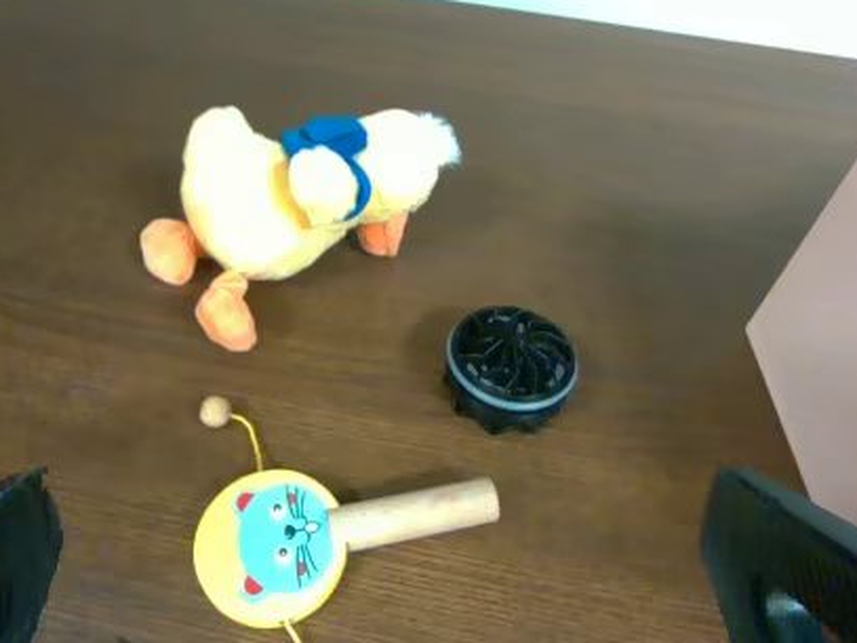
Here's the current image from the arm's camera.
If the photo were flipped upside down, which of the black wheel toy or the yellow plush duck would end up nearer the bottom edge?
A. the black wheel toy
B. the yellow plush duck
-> B
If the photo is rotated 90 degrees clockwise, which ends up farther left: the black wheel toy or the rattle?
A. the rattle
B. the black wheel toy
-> A
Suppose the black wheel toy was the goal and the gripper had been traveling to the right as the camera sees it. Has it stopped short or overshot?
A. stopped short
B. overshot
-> A
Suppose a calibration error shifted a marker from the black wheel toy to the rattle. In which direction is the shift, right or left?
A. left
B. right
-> A
